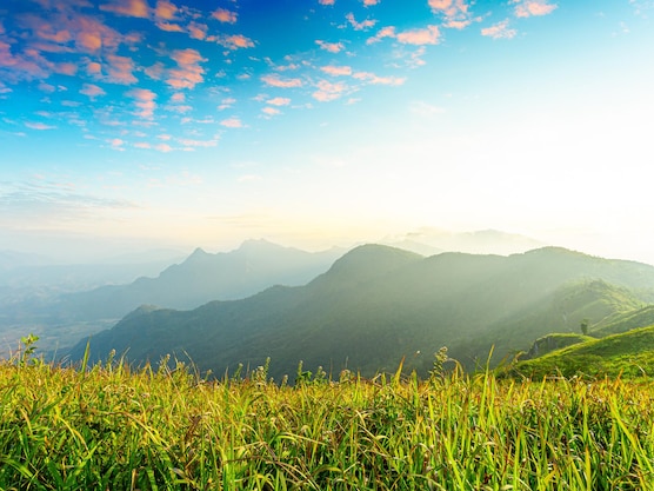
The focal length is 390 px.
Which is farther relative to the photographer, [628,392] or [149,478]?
[628,392]

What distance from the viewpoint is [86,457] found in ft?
9.43

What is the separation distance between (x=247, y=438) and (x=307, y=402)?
92 cm

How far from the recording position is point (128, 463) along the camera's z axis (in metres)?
2.94

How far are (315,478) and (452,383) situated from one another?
2.72 metres

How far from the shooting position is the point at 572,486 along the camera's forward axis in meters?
2.87

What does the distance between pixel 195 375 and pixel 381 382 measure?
3.09m

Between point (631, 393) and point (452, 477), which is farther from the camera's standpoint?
point (631, 393)

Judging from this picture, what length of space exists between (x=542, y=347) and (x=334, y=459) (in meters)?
81.1

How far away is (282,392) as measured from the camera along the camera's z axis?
19.9 ft

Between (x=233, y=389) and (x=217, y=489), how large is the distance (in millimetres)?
3222

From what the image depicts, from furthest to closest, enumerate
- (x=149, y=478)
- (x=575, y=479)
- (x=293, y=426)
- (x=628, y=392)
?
(x=628, y=392) > (x=293, y=426) > (x=575, y=479) > (x=149, y=478)

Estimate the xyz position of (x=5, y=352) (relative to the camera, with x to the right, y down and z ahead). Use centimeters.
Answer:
(-624, 208, 722)

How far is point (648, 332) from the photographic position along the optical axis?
37166 millimetres

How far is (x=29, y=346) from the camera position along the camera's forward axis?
22.7ft

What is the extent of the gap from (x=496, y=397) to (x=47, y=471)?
4622 millimetres

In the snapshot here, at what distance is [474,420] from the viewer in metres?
3.88

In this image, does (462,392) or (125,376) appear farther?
(125,376)

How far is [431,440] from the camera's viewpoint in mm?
3175

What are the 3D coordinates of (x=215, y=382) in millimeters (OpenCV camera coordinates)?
(-1712, 2095, 5843)

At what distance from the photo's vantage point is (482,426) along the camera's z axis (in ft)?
11.7

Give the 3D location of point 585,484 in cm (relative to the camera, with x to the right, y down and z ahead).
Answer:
(217, 202, 335)

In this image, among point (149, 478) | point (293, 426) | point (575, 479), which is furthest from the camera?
point (293, 426)
